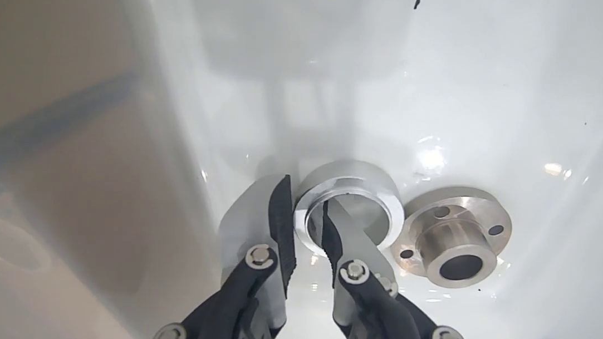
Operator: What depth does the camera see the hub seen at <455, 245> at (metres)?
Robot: approx. 0.110 m
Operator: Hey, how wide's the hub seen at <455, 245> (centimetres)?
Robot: approx. 4.2 cm
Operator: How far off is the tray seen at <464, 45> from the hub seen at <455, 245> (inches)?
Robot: approx. 2.9 in
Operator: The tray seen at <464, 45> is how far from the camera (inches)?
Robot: approx. 3.3 in
